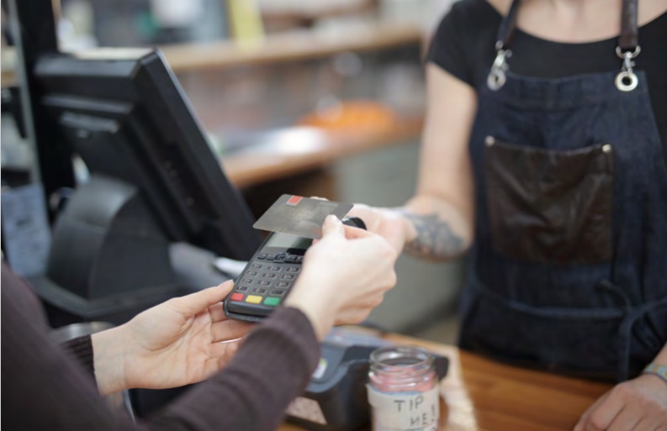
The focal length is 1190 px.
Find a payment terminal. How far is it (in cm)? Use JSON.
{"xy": [270, 275], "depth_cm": 104.6}
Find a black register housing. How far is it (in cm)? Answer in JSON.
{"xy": [130, 182], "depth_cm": 130.8}
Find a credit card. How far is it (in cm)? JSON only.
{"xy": [300, 215], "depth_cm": 106.3}
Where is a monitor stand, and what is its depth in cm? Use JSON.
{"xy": [115, 258], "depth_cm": 130.7}
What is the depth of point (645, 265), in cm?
128.4
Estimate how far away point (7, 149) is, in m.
1.493
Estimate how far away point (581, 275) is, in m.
1.323
